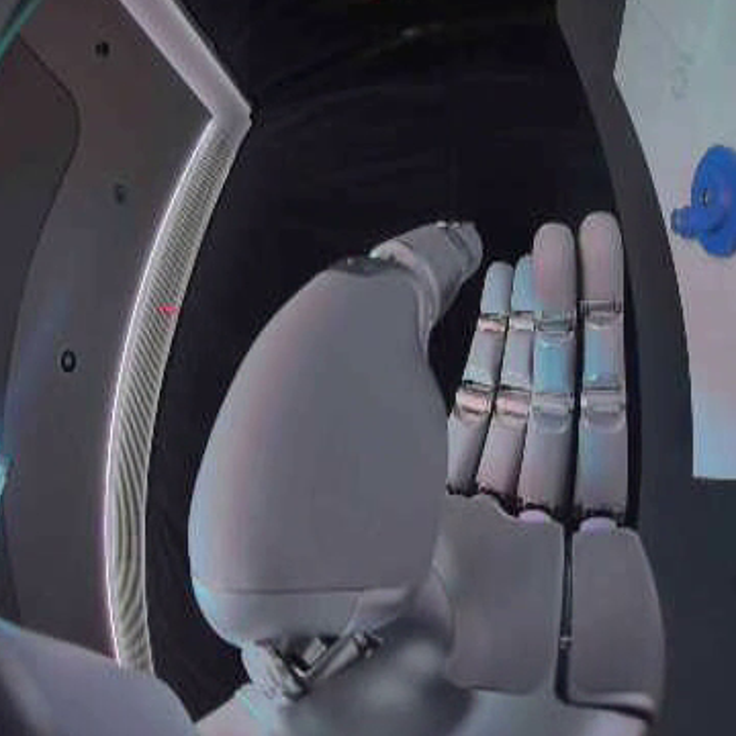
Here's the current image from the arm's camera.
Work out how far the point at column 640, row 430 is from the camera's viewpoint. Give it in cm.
22.0cm
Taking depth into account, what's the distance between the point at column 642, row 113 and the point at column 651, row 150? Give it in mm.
42mm
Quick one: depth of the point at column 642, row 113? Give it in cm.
15.0cm
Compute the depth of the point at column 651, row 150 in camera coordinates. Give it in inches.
6.0in
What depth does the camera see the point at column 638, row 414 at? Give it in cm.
22.8cm
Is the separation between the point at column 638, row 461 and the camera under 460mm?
Yes
